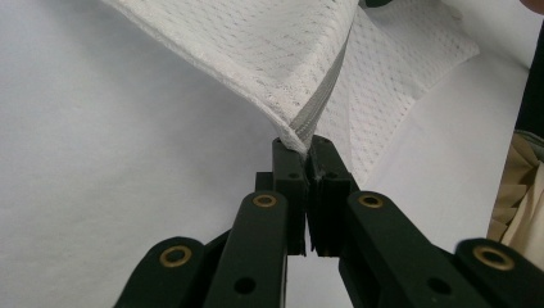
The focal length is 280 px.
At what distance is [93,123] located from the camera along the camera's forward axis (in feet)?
0.37

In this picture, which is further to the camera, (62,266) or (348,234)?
(62,266)

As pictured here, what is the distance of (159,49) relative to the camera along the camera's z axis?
13.1 centimetres

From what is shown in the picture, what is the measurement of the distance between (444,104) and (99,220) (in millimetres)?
243

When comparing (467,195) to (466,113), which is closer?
(467,195)

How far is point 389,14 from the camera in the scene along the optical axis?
21.8 cm

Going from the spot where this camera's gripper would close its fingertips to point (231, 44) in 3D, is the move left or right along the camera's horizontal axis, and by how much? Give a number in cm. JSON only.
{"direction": "left", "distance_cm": 2.8}

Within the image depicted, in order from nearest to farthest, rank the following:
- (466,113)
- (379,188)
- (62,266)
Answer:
(62,266) < (379,188) < (466,113)

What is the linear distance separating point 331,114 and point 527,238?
0.20 metres

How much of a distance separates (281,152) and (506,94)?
288 millimetres

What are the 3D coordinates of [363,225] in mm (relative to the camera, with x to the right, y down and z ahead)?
(21, 16, 63)

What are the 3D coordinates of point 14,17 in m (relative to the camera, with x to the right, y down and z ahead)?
(-0.102, -0.054, 0.110)

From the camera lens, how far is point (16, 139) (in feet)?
0.33

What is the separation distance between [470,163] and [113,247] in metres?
0.24

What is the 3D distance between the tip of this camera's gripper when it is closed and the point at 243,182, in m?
0.03

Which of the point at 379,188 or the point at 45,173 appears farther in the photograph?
the point at 379,188

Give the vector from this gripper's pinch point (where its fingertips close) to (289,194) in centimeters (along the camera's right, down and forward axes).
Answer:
(-0.5, 0.9, -3.3)

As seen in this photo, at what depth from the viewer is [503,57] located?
0.29m

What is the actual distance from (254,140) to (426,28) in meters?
0.20

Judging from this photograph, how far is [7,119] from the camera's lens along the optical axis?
10.0 centimetres

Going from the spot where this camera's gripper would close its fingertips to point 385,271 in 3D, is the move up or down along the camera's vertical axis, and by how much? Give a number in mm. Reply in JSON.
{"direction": "down", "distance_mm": 20}

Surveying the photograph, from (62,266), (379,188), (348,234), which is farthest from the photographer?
(379,188)

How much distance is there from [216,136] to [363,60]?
120 millimetres

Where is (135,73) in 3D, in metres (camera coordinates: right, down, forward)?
(-0.061, -0.036, 0.124)

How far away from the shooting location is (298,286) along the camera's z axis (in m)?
0.13

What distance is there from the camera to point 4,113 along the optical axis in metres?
0.10

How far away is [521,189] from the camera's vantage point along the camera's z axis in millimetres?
246
